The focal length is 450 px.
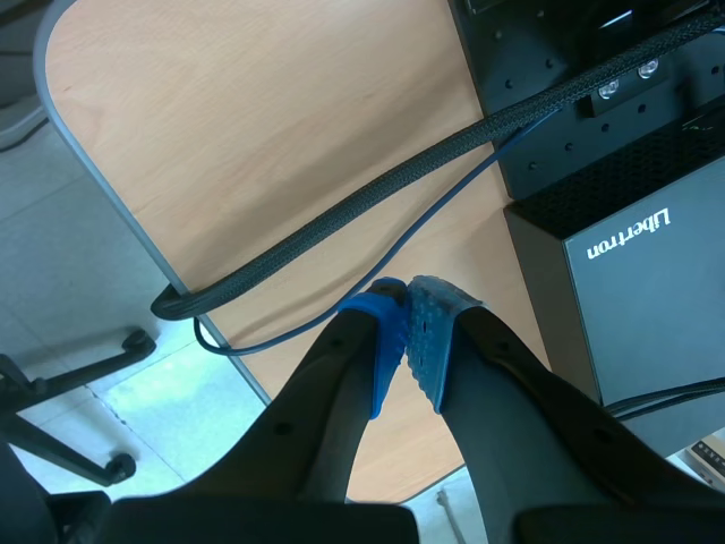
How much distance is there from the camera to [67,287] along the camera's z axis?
1045 mm

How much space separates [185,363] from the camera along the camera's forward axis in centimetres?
118.0

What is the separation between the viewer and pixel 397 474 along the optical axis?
438 millimetres

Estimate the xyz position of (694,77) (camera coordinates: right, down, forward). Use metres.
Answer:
(0.235, -0.145, 0.315)

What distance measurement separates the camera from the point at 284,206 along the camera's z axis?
30.8 cm

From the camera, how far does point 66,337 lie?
42.99 inches

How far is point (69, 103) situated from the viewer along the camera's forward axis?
25.9 cm

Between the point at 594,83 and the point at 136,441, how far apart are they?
138.5cm

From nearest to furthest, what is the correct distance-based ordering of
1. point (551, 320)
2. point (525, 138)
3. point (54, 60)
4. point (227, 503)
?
point (227, 503) < point (54, 60) < point (525, 138) < point (551, 320)

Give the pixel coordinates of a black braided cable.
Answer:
(361,200)

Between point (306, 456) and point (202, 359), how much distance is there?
3.988 ft

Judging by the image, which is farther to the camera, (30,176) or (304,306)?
(30,176)

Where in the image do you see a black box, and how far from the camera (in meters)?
(633, 249), 0.279 meters

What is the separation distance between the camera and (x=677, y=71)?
0.311 m

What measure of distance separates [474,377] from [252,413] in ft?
4.255

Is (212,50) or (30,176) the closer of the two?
(212,50)

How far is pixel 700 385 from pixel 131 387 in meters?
1.250

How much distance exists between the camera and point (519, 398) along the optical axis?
0.078 m

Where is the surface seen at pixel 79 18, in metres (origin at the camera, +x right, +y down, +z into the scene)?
(-0.158, -0.145, 0.244)
